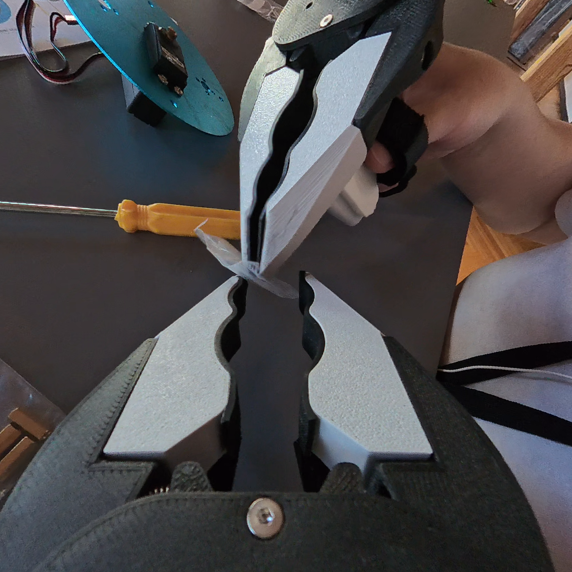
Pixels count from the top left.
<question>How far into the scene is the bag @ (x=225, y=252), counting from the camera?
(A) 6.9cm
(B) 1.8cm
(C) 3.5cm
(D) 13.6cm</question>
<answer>D</answer>
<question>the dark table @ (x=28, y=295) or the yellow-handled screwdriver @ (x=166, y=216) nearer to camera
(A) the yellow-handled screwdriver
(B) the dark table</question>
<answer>B</answer>
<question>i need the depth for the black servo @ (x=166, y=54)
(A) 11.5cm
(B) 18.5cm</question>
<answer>B</answer>
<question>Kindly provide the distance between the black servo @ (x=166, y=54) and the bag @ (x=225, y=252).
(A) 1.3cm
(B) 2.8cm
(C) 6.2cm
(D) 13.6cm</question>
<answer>D</answer>
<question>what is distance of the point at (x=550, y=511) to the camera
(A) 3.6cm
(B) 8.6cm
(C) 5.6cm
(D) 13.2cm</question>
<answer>D</answer>
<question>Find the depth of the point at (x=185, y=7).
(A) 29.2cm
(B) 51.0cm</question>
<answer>A</answer>
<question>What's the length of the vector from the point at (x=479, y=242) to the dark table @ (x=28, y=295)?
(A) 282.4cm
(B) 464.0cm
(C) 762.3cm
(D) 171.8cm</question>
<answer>A</answer>
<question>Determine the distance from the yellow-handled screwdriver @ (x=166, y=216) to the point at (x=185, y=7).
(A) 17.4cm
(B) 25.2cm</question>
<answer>B</answer>
